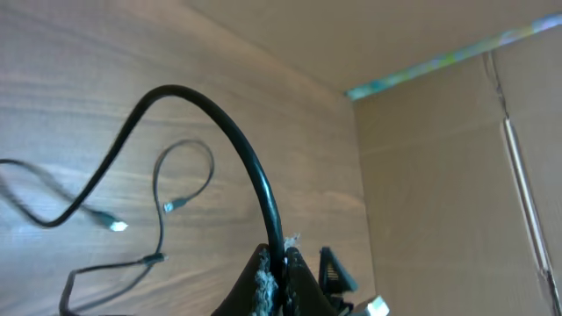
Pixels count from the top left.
Query: In the actual world, the spot at (x=43, y=132) is how far from the spot at (x=480, y=142) (millimeters)?
Result: 983 millimetres
Query: Camera-to-spot at (x=193, y=149) range (millimeters)?
Result: 544 millimetres
Query: Quick one: depth of the spot at (x=480, y=142) (millimeters)?
Result: 804 millimetres
Query: What distance is the spot at (x=43, y=132) from the camera at (millimeters)?
Result: 379 millimetres
